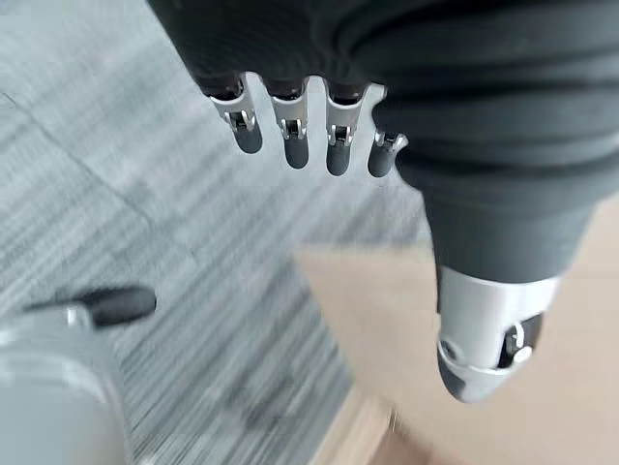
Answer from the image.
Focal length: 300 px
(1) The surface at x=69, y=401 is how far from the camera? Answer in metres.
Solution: about 0.242 metres
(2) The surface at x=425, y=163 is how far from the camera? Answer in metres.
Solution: about 0.064 metres
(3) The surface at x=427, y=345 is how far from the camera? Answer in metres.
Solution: about 0.367 metres
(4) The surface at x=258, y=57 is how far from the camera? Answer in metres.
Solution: about 0.075 metres
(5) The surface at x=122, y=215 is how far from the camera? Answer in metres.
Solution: about 0.527 metres
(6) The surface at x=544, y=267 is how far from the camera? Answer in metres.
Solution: about 0.062 metres
